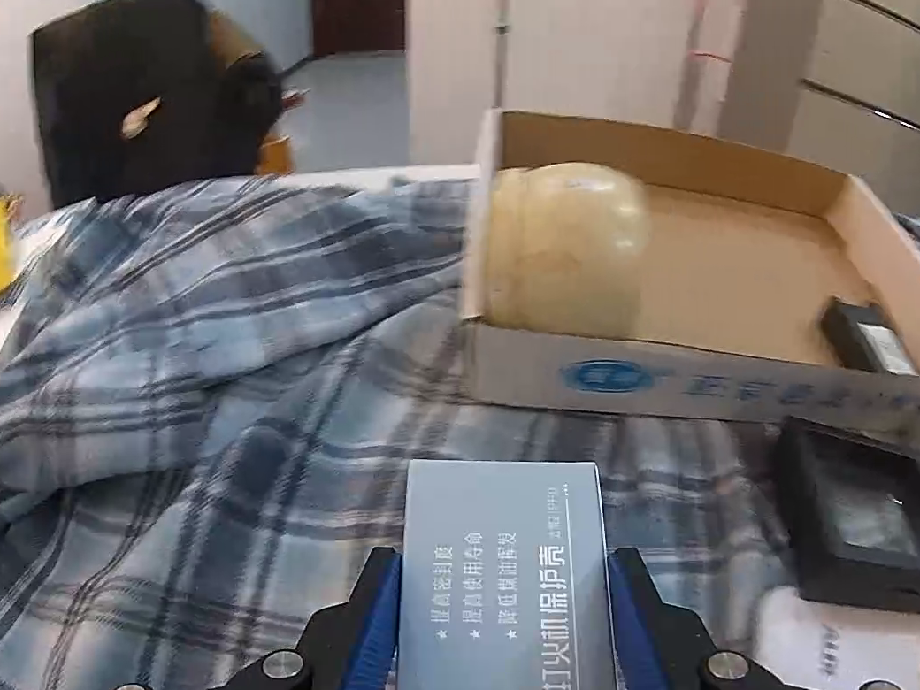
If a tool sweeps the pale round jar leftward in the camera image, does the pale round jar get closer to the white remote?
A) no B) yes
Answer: A
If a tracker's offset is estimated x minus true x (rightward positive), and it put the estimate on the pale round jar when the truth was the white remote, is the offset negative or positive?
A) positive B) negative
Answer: B
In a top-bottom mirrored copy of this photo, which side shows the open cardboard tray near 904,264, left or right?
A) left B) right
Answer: B
